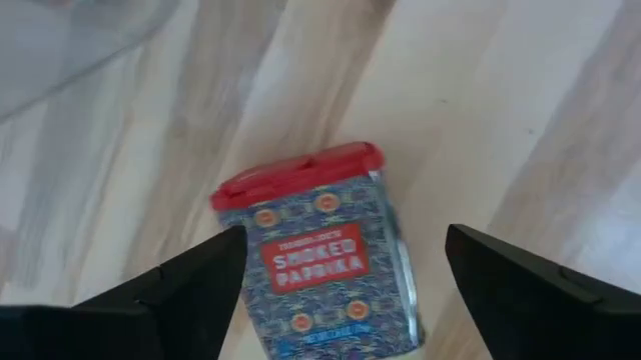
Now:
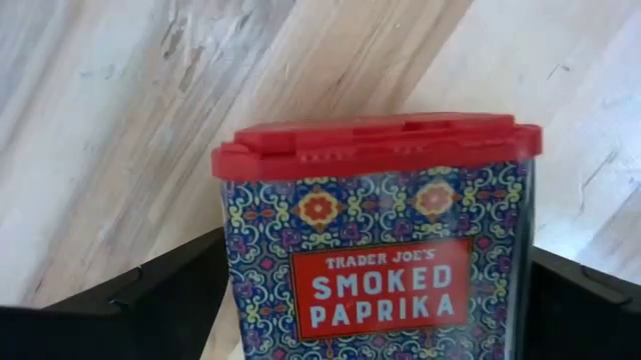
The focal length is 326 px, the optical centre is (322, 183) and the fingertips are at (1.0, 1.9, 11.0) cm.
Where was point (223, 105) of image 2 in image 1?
[217, 164]
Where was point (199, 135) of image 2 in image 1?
[206, 182]
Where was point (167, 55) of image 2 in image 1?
[179, 136]
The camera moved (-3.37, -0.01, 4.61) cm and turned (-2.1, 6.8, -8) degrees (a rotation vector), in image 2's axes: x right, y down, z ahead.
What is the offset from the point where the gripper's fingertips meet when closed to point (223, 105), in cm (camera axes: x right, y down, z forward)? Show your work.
Match in image 1: (217, 164)
Lens distortion: small
With the camera's turn undone = (217, 164) rotated by (2.1, -6.8, 8) degrees = (177, 133)
Parallax in x = 177 − 223 = -46 px
Pixels from centre = 177 − 322 = -145 px
Depth = (focal length × move right − pixels from centre × move ahead) / parallax = (326 × (-3.37) − (-145) × 4.61) / (-46) = (-1098.62 − (-668.45)) / (-46) = -430.17 / (-46) = 9.4 cm
Right of the camera = (x − centre x) × depth / focal length = (223 − 322) × 9.4 / 326 = -2.9 cm
Down from the camera = (y − centre y) × depth / focal length = (105 − 183) × 9.4 / 326 = -2.2 cm
From the fingertips = (right, down, depth) − fingertips = (-2.9, -2.2, 9.4) − (1.0, 1.9, 11.0) = (-3.9, -4.1, -1.6) cm
Between the fingers? no
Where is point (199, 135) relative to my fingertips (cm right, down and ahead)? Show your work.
Match in image 1: (206, 182)
Lens distortion: small
With the camera's turn undone = (206, 182) rotated by (2.1, -6.8, 8) degrees = (162, 150)
Parallax in x = 162 − 199 = -37 px
Pixels from centre = 162 − 322 = -160 px
Depth = (focal length × move right − pixels from centre × move ahead) / parallax = (326 × (-3.37) − (-160) × 4.61) / (-37) = (-1098.62 − (-737.6)) / (-37) = -361.02 / (-37) = 9.8 cm
Right of the camera = (x − centre x) × depth / focal length = (199 − 322) × 9.8 / 326 = -3.7 cm
Down from the camera = (y − centre y) × depth / focal length = (135 − 183) × 9.8 / 326 = -1.4 cm
From the fingertips = (right, down, depth) − fingertips = (-3.7, -1.4, 9.8) − (1.0, 1.9, 11.0) = (-4.7, -3.3, -1.2) cm
Between the fingers? no
